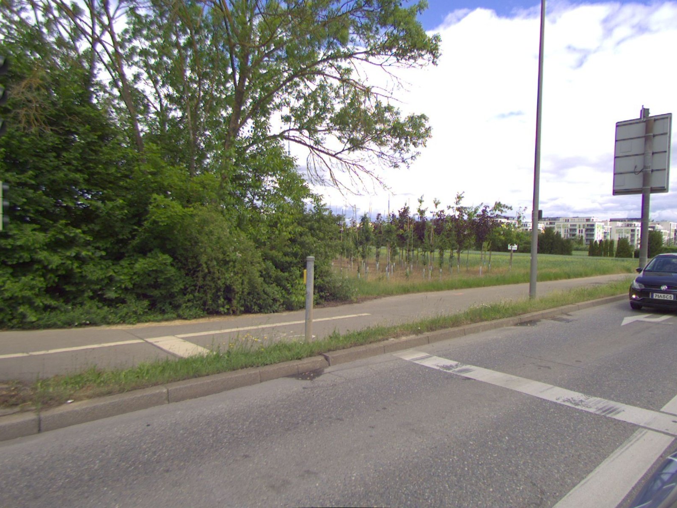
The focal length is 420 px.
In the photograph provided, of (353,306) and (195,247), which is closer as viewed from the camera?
(195,247)

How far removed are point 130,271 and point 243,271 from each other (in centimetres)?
242

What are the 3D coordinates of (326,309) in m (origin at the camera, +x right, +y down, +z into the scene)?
(-0.34, 1.46, 11.55)

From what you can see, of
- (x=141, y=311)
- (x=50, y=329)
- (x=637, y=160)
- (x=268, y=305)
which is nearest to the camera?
(x=50, y=329)

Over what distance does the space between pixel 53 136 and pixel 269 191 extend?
19.1 ft

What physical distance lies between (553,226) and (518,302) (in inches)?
3015

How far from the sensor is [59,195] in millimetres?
8766

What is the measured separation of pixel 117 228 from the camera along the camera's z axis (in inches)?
361

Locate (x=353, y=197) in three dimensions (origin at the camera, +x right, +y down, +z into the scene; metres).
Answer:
(0.51, -1.90, 14.50)

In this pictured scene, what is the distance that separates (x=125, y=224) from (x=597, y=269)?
3450 centimetres

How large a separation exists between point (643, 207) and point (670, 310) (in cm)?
1173

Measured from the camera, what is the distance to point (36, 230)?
8568mm

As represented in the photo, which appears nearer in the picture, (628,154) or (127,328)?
(127,328)

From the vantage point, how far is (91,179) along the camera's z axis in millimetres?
9253

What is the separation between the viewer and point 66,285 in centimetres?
839

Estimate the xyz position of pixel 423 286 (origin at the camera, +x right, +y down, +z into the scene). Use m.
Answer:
(3.68, 1.37, 18.13)

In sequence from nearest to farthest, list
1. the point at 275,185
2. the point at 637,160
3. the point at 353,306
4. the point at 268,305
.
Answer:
the point at 268,305 → the point at 353,306 → the point at 275,185 → the point at 637,160

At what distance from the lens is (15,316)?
25.7 ft

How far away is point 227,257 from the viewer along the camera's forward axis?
988 cm

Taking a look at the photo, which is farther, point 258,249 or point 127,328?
point 258,249

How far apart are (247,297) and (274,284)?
38.9 inches

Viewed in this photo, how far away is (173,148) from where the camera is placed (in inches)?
483

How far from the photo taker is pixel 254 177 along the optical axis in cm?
1193
